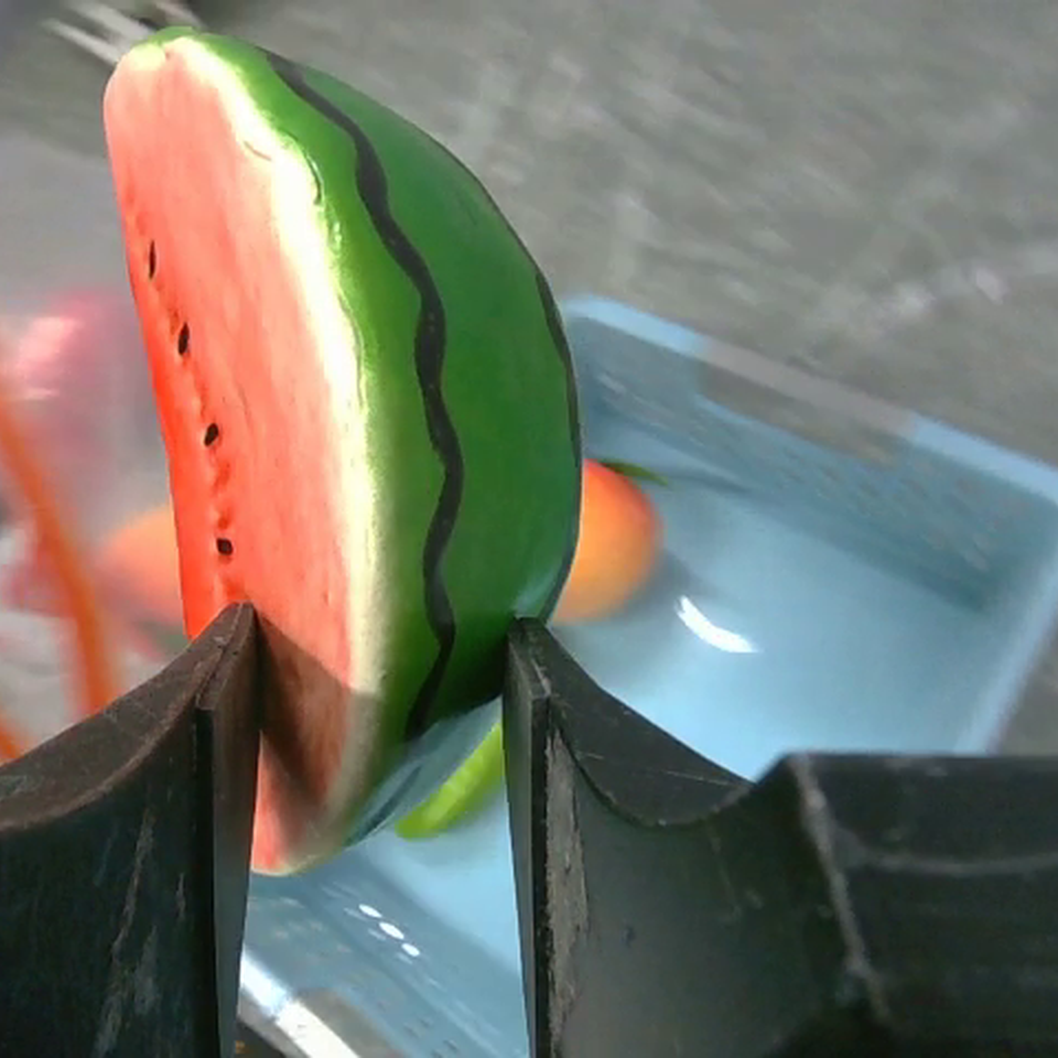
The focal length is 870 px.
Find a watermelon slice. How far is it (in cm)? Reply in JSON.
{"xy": [347, 422], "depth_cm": 10.7}
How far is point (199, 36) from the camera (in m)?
0.122
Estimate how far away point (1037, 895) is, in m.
0.032
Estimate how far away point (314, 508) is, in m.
0.115
